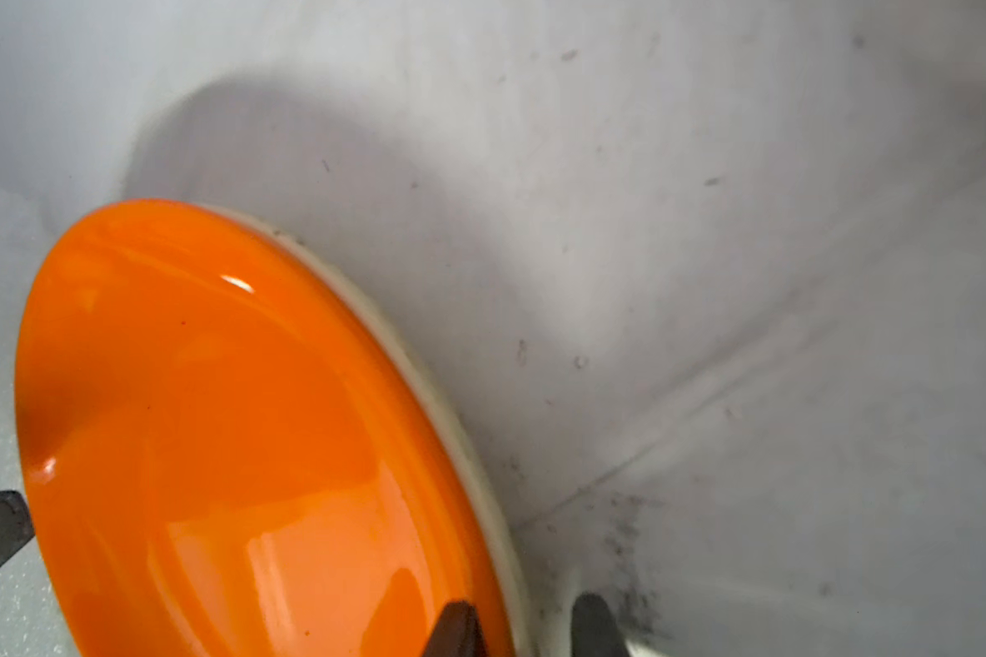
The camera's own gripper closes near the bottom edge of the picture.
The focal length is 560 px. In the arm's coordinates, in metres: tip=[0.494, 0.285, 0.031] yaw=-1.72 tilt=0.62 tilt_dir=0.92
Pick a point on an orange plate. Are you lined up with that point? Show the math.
Orange plate: at (259, 535)
Spot straight below the gripper: (522, 635)
Error right in the picture: about -0.069 m
Error up in the picture: about -0.003 m
Picture right, in the arm's axes = (cos(yaw), sin(yaw)) = (cos(-1.72), sin(-1.72)) = (-0.149, -0.989)
Picture up, in the arm's axes = (-sin(yaw), cos(yaw)) = (0.989, -0.149)
Move = error right * picture right + error up * picture up = -0.069 * (-0.149, -0.989) + (-0.003) * (0.989, -0.149) = (0.007, 0.069) m
New position = tip + move = (0.494, 0.285) + (0.007, 0.069) = (0.501, 0.354) m
Length of the move = sqrt(0.007^2 + 0.069^2) = 0.069 m
Lined up (within 0.02 m)? 0.069 >= 0.02, so no
